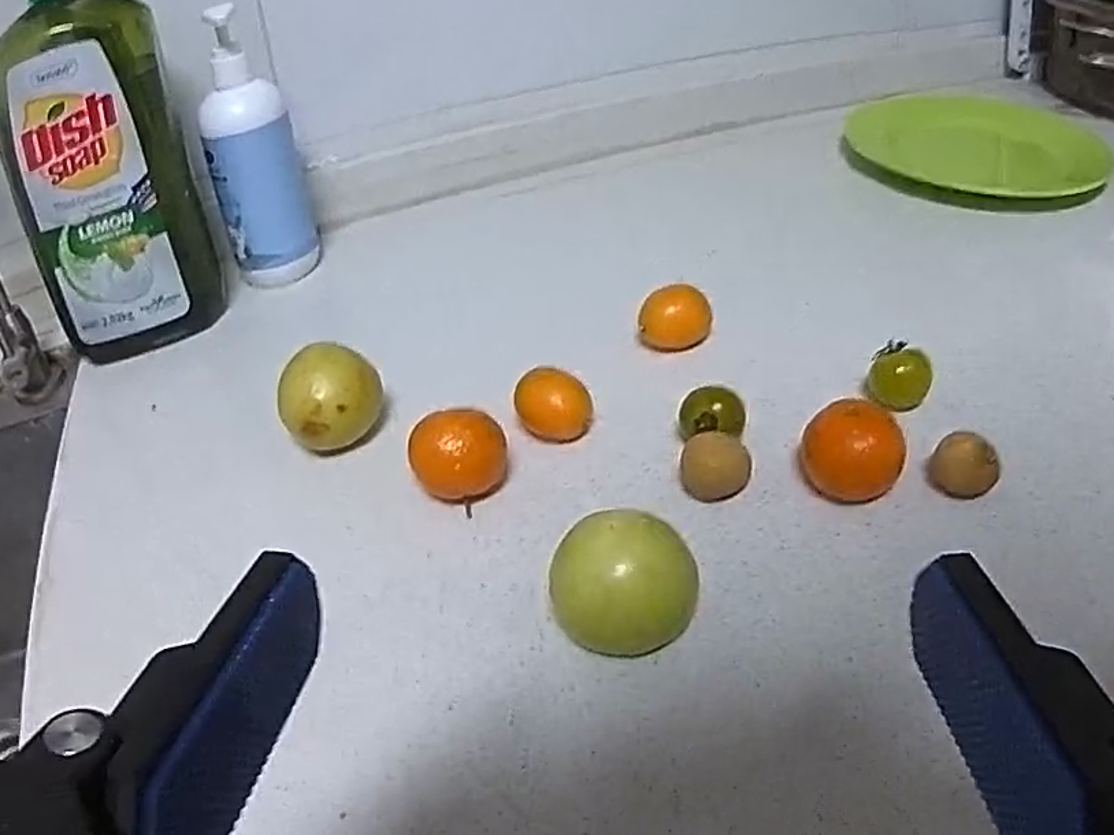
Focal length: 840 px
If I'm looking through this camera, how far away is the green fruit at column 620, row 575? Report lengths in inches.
10.2 in
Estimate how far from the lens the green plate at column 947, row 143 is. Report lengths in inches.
25.3 in
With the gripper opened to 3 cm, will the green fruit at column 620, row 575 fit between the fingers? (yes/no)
no
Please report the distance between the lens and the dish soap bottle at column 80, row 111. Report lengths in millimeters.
389 mm
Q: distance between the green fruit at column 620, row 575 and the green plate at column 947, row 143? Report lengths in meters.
0.525 m
